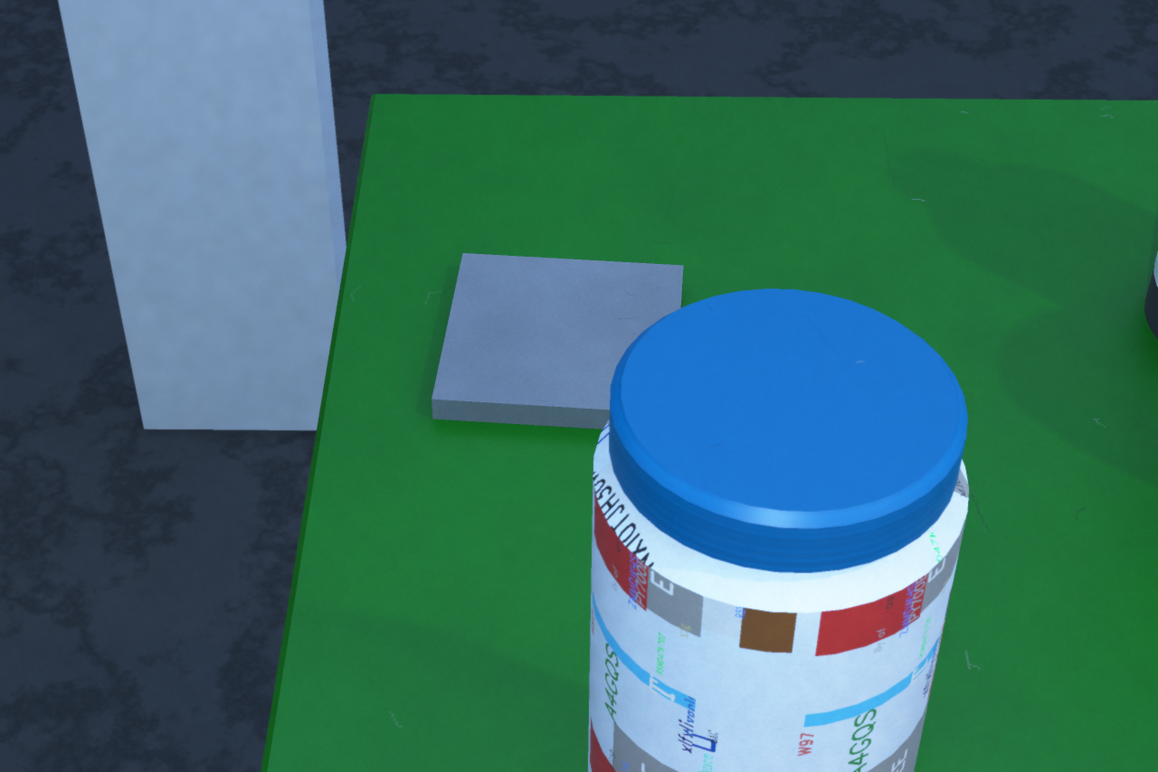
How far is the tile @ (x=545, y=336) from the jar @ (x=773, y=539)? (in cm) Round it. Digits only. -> 27
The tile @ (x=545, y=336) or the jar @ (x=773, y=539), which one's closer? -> jar
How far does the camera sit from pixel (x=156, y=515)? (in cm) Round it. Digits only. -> 171
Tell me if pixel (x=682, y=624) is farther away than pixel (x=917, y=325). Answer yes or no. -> No.
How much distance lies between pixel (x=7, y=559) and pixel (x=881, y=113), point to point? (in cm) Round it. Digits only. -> 119
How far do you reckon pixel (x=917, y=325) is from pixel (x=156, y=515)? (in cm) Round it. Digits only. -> 123
